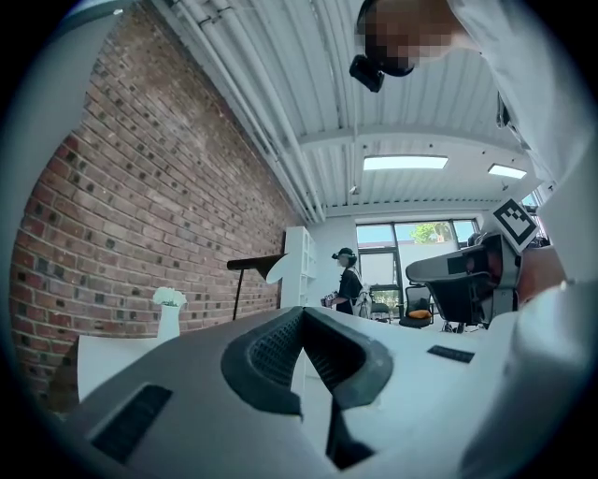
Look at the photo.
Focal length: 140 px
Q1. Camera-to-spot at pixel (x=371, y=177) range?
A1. 2.24 metres

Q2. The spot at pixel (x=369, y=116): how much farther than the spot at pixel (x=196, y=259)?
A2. 0.50 metres

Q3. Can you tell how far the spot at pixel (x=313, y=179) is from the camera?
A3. 2.39 metres

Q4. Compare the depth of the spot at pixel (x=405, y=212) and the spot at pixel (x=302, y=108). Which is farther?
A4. the spot at pixel (x=405, y=212)

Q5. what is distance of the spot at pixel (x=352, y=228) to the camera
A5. 2.99 metres

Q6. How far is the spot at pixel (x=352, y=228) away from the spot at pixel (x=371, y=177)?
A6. 1.15 metres

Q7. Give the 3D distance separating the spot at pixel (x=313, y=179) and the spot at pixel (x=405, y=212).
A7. 2.21 metres

